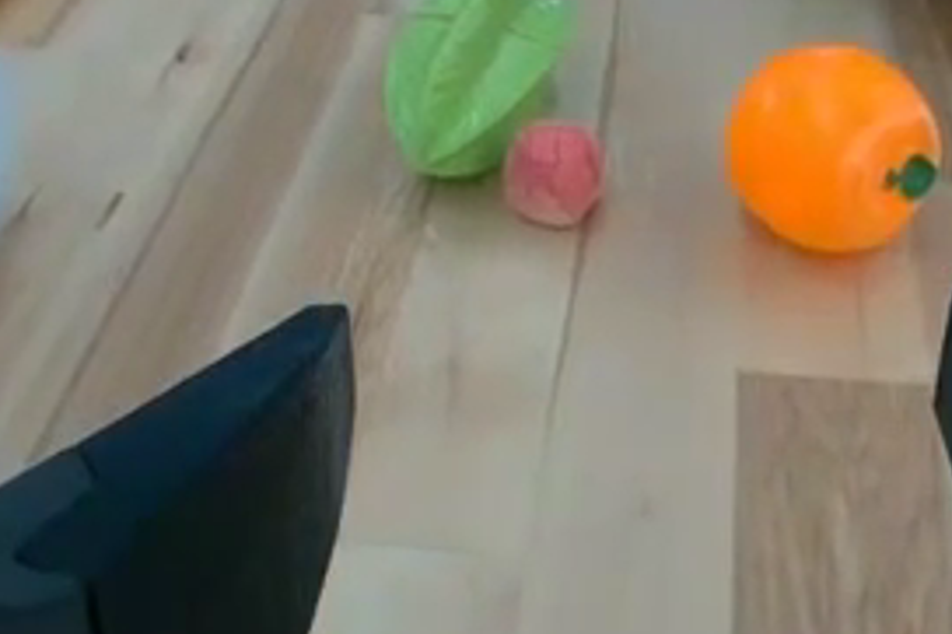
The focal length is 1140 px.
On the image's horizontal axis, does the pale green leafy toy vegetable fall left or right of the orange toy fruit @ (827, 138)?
left

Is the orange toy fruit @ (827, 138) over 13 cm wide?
no

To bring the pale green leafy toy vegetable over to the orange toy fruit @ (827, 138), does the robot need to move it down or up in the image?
down

